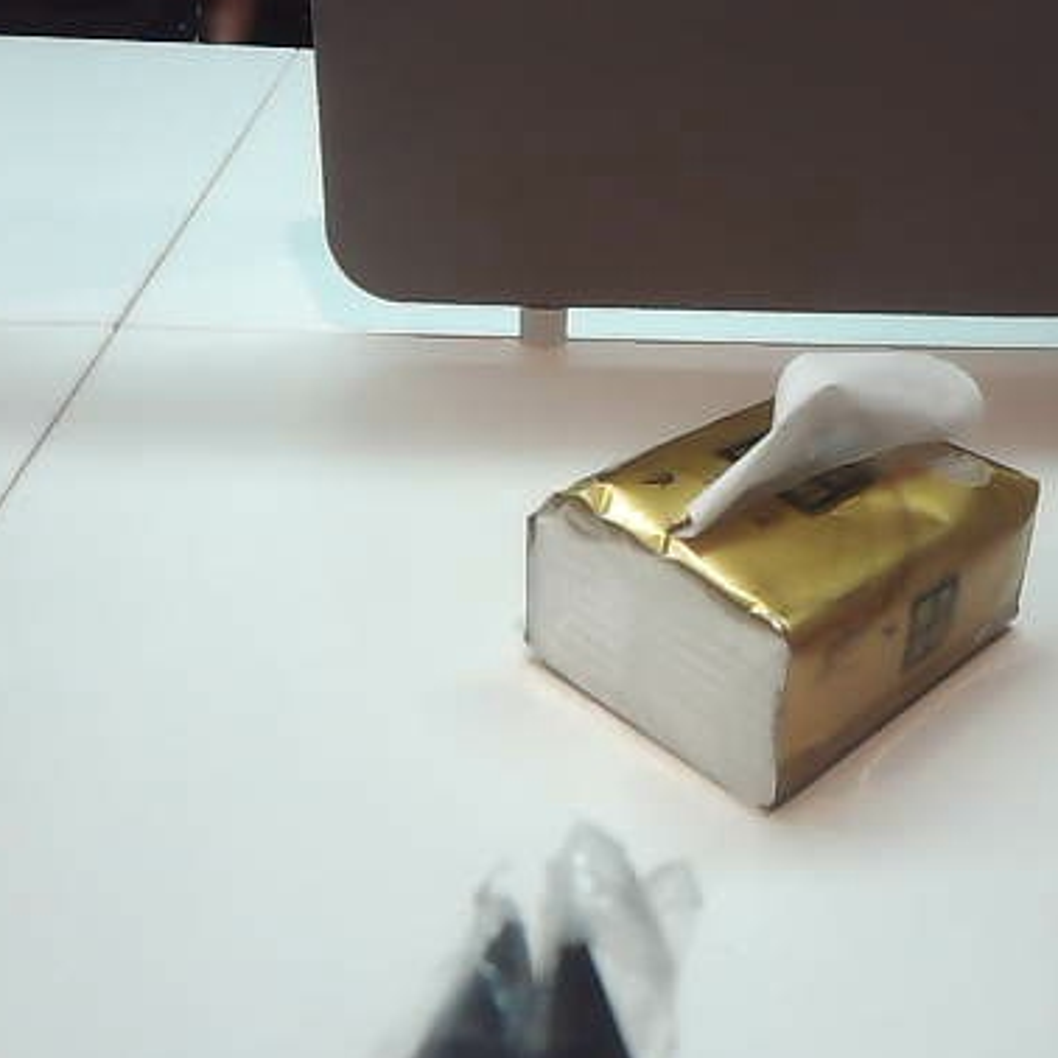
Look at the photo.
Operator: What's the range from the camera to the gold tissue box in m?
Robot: 0.327 m
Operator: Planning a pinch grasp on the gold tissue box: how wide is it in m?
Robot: 0.132 m
